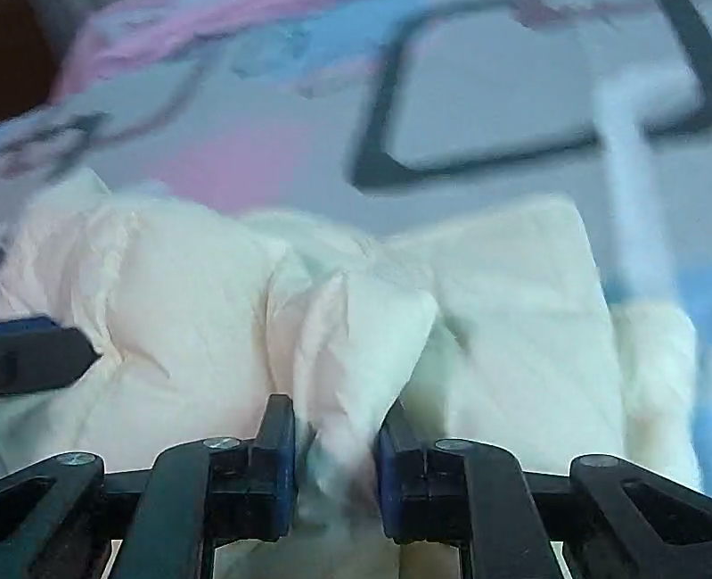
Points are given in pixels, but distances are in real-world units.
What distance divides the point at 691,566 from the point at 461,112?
383mm

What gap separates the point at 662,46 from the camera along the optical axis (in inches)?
15.22

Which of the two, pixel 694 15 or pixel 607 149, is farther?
pixel 694 15

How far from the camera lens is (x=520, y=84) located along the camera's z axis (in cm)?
41.6

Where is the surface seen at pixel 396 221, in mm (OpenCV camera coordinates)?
(23, -37, 364)

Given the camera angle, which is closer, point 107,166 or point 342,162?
point 342,162

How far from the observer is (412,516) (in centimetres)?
9.4

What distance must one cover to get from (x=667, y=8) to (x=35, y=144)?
653mm

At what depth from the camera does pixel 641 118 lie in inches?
13.63

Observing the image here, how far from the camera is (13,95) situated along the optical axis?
2114mm

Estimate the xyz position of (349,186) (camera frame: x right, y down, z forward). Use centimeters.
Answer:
(-0.4, -6.2, 40.3)

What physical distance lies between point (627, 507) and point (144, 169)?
0.510 meters

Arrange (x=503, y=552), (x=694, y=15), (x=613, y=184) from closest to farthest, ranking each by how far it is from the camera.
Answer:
(x=503, y=552)
(x=613, y=184)
(x=694, y=15)

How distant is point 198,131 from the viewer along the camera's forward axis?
0.542 m

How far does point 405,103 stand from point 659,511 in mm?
402

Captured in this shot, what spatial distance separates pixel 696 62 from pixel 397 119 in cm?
20.4

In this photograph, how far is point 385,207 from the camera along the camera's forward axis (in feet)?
1.234

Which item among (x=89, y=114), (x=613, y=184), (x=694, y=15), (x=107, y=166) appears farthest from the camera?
(x=89, y=114)

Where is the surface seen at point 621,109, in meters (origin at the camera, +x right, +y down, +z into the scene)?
(0.157, -0.104, 0.359)

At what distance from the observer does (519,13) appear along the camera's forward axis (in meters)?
0.486

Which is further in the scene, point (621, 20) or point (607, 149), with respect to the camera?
point (621, 20)

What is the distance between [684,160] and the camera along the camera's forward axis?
1.023 feet
